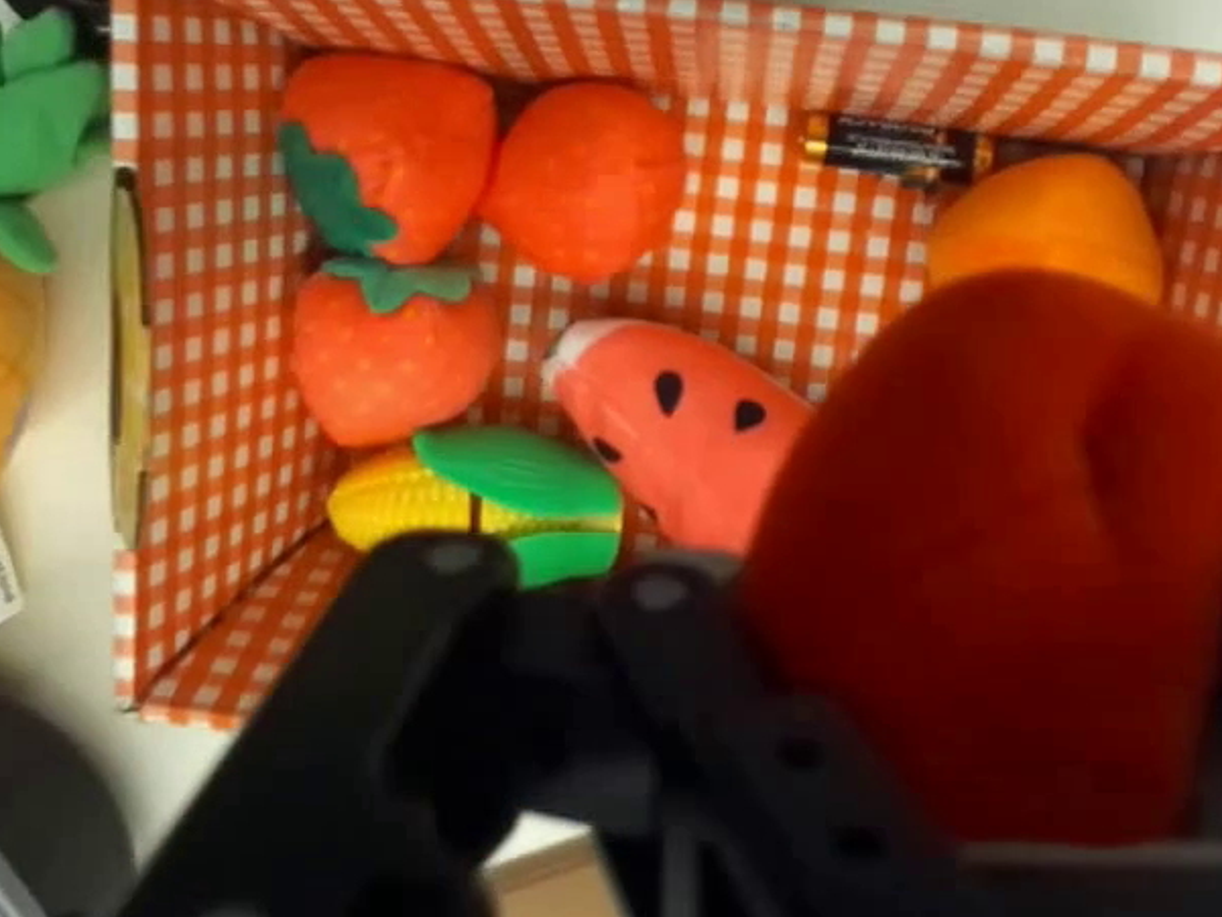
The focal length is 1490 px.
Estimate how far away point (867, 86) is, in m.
0.33
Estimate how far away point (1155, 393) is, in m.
0.13
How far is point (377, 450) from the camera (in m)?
0.40
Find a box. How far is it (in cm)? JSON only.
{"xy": [743, 273], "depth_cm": 39.7}
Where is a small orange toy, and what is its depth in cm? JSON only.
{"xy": [391, 354], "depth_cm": 37.0}
